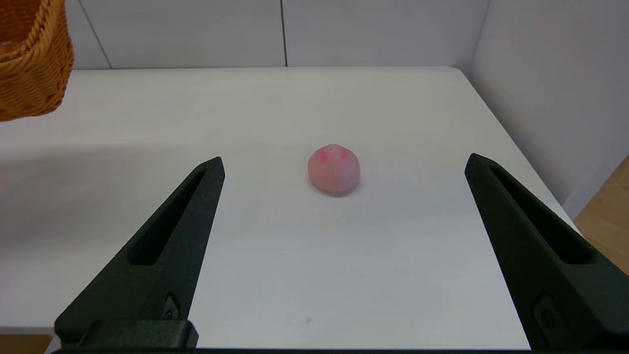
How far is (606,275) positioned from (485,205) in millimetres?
40

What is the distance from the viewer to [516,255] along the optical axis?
3.56 inches

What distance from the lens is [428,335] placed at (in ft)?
0.902

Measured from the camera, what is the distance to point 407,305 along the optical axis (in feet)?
0.971

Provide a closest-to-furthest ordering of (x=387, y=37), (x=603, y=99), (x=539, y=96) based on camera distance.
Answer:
1. (x=603, y=99)
2. (x=539, y=96)
3. (x=387, y=37)

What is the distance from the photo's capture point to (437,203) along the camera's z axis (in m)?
0.390

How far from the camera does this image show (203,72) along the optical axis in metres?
0.718

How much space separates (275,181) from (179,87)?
382 millimetres

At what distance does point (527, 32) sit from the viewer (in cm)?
49.5

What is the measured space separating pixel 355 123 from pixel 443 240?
0.837 ft

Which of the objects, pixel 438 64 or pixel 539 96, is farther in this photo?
pixel 438 64

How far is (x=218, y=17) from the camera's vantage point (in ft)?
2.154

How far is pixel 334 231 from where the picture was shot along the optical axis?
36.5 cm

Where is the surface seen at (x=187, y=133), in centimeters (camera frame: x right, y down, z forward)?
(-21.4, -7.3, 53.1)

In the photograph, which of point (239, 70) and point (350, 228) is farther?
point (239, 70)

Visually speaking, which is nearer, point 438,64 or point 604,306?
point 604,306

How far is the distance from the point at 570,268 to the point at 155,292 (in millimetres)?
96

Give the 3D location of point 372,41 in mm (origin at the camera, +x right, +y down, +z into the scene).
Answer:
(122, -289, 672)

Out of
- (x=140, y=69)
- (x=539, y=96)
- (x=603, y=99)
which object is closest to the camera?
(x=603, y=99)

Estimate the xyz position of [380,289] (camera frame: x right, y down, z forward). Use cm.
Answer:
(6.3, 10.9, 30.9)

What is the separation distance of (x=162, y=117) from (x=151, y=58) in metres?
0.243

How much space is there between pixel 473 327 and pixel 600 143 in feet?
0.887

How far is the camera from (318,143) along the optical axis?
1.621ft
